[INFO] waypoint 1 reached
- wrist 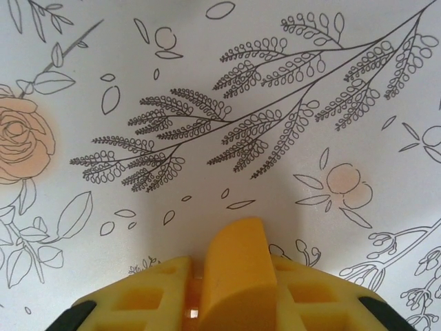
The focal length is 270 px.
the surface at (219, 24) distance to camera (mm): 73
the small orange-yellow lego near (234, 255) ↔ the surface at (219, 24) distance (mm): 63
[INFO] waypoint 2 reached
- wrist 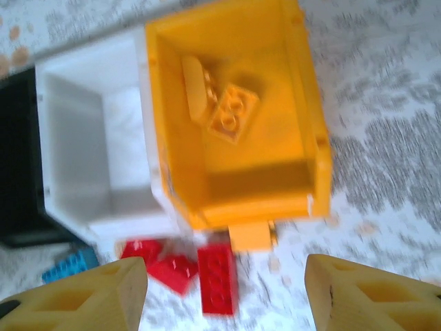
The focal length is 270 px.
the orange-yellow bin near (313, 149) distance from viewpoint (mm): 191
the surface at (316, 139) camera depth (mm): 180
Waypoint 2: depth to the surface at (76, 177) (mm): 274
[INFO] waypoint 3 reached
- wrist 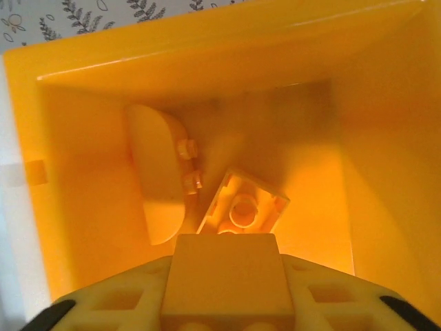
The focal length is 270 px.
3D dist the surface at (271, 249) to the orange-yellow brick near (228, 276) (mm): 17
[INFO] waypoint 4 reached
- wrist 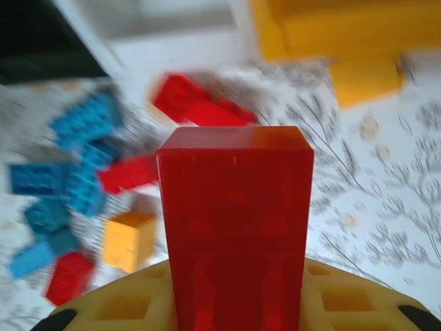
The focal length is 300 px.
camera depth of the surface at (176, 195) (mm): 62
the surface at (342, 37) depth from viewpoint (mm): 168
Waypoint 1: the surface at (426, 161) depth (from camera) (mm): 83
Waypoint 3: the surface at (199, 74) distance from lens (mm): 98
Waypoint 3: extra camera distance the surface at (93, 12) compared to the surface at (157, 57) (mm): 73
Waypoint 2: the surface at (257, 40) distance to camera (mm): 251
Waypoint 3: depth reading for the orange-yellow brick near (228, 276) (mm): 73
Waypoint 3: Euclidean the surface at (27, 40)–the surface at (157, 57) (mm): 130
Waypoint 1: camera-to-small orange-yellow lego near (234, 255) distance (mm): 74
